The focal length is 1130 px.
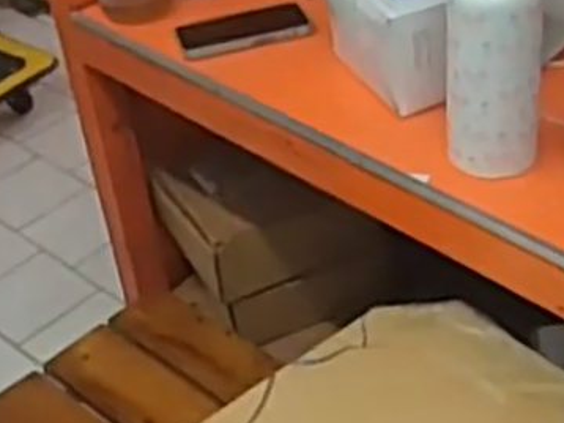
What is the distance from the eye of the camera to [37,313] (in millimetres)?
2202

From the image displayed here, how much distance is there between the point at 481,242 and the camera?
1.094m

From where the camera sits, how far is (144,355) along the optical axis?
1430 mm

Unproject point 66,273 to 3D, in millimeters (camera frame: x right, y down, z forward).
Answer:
(-418, 119, 2262)

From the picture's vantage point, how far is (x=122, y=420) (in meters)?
1.391

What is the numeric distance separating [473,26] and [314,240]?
63.0 centimetres

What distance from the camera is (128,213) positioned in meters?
1.646

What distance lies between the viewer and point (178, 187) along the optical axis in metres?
1.619

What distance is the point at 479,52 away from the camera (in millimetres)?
1006

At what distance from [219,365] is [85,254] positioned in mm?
920

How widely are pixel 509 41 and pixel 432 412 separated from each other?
0.356 meters

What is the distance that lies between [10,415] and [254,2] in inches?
23.40

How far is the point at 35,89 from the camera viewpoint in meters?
2.752

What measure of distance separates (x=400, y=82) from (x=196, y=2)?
1.223ft

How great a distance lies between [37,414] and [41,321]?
0.777 meters

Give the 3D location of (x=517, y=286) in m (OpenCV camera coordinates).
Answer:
(0.221, 0.070, 1.057)

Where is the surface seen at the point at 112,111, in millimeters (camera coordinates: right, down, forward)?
(-233, -139, 1572)

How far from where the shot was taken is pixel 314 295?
161.0cm
